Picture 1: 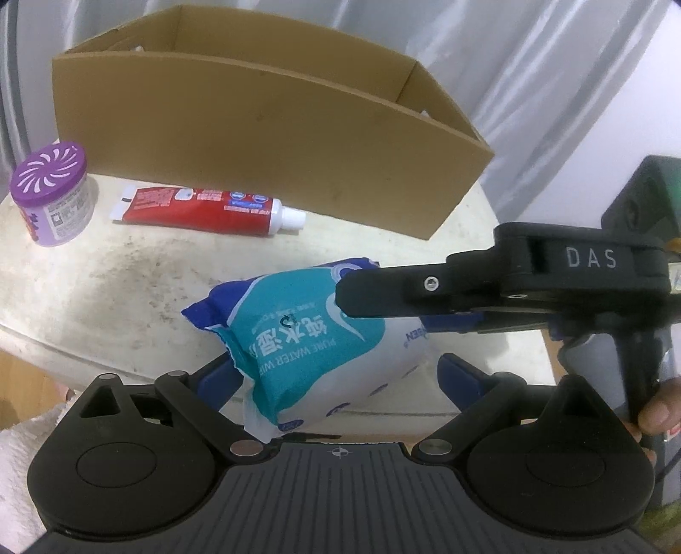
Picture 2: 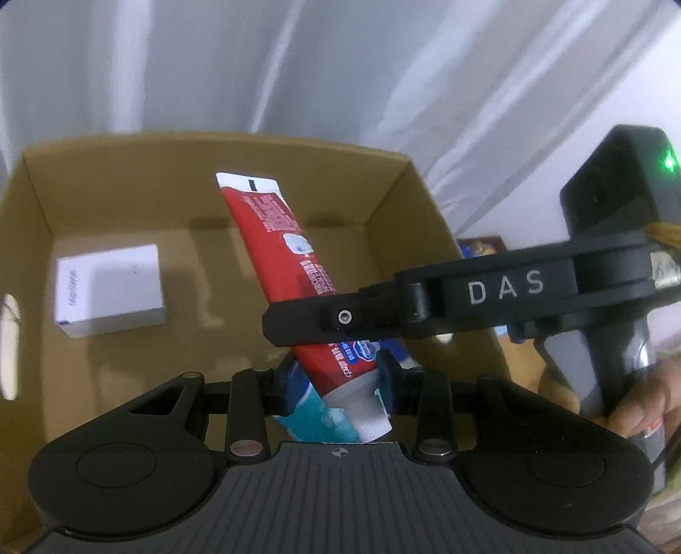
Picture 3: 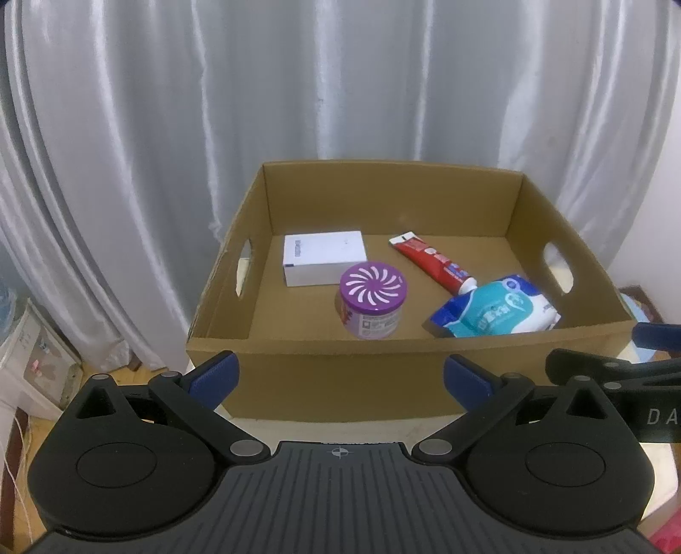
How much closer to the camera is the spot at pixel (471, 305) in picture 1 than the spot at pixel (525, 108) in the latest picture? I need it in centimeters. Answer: 30.3
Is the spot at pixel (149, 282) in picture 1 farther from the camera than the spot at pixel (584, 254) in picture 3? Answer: no
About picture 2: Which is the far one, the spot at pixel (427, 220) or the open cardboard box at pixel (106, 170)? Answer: spot at pixel (427, 220)
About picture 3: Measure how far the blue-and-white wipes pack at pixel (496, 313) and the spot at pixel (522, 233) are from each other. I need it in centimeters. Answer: 17.7
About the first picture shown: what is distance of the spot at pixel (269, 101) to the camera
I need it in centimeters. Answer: 17.6
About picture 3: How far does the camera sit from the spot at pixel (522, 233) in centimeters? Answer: 36.4
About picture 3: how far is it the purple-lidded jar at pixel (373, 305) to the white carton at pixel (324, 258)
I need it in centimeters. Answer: 9.6
